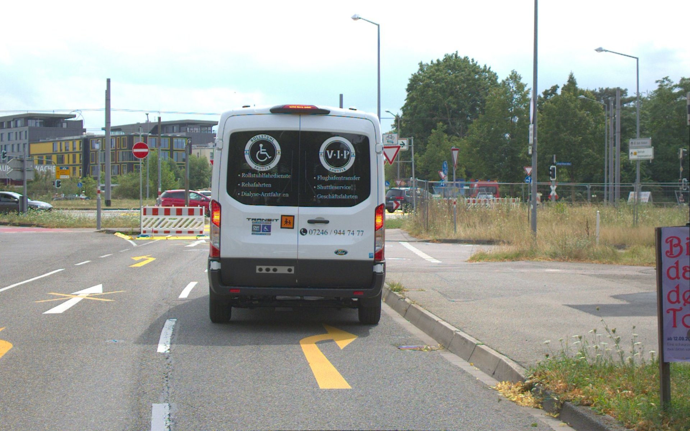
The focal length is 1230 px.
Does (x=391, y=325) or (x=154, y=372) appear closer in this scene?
(x=154, y=372)

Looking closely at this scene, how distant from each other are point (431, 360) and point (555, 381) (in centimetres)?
246

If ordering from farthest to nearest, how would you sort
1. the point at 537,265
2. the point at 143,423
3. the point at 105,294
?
the point at 537,265, the point at 105,294, the point at 143,423

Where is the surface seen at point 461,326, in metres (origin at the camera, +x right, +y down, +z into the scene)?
(1.27, 1.23, 13.17)

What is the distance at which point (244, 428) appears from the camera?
323 inches

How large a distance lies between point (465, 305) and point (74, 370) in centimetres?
605

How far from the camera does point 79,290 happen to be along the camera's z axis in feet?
61.5

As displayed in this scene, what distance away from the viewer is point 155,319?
580 inches

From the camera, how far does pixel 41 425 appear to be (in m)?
8.17

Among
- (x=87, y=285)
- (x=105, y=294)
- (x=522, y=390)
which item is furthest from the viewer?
(x=87, y=285)

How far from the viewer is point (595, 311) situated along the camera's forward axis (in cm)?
1478

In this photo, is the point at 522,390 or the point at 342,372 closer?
the point at 522,390

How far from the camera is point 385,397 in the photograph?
943 centimetres

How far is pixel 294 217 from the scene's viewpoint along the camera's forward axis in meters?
13.0

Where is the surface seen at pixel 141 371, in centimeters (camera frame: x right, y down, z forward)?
(-173, 137, 1057)

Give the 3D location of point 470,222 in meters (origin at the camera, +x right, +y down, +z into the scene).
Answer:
(4.41, 0.38, 42.30)

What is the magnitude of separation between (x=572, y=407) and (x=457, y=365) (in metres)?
3.02

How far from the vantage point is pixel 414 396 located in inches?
380

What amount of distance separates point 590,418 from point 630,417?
0.42m

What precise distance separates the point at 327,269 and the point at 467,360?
1985mm

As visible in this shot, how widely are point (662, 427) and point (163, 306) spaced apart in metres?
9.78

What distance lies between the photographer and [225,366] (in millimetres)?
10908

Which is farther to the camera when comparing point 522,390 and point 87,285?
point 87,285
